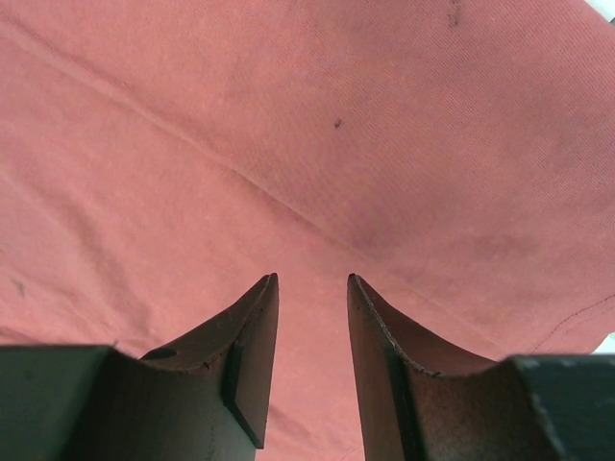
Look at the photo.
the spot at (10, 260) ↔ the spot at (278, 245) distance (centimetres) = 17.2
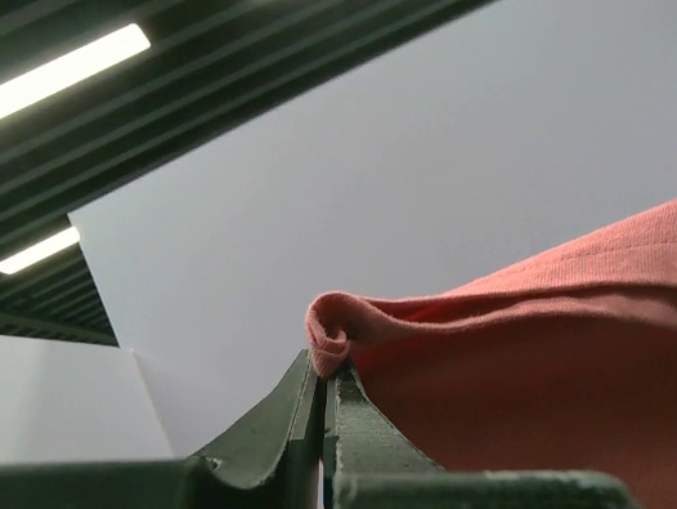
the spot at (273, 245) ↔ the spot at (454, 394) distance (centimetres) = 73.6
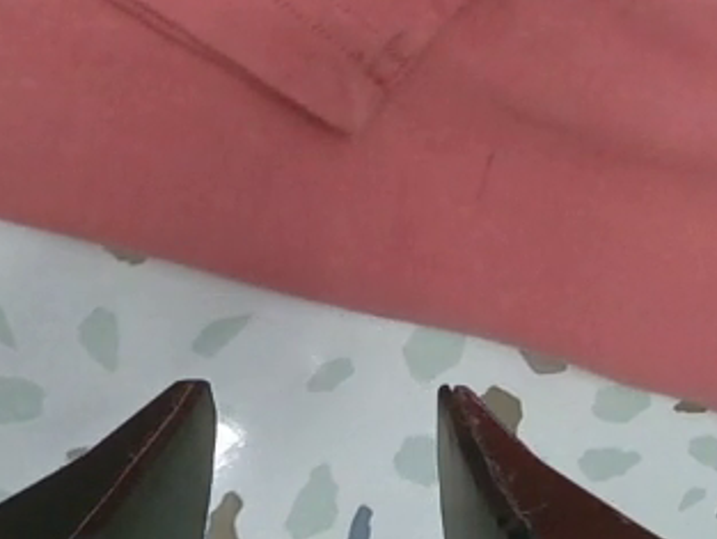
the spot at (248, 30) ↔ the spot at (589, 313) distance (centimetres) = 10.8
